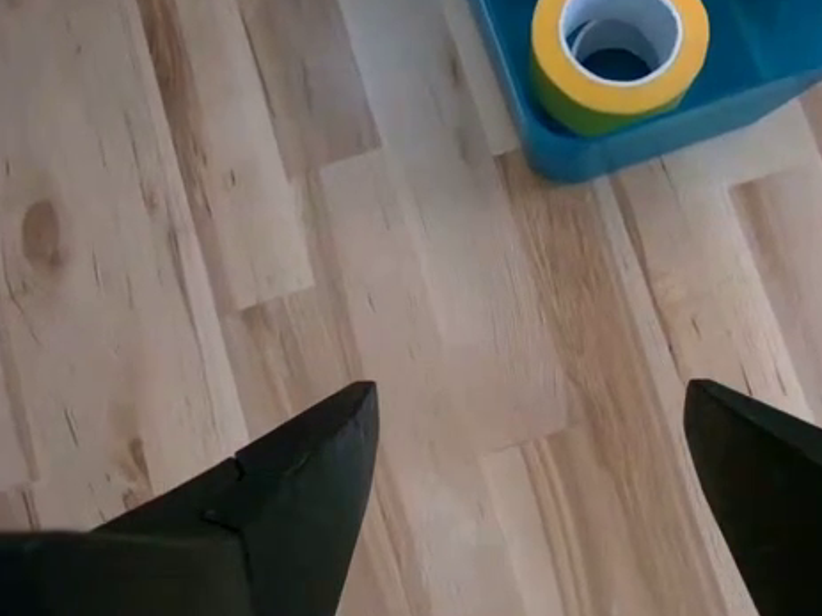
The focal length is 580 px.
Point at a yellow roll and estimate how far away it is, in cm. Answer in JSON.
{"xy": [640, 18], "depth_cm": 21.3}
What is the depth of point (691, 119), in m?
0.195
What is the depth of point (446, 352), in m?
0.241
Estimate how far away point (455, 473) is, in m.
0.235
